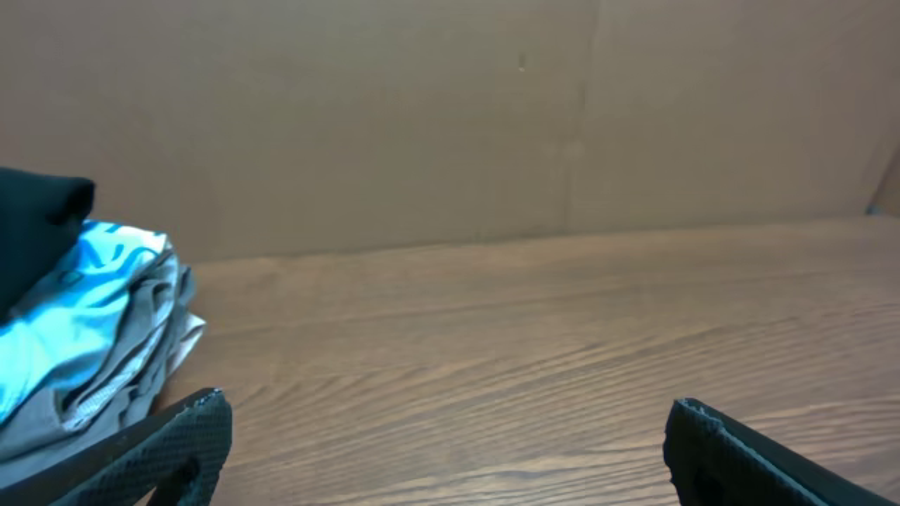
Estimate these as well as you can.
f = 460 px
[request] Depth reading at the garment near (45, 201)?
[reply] Around 32.0 cm.
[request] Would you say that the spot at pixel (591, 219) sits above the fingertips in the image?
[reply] Yes.
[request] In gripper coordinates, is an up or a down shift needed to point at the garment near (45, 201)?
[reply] It's down.
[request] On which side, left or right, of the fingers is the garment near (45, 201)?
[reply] Left for the garment near (45, 201).
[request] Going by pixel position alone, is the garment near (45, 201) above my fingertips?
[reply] Yes.
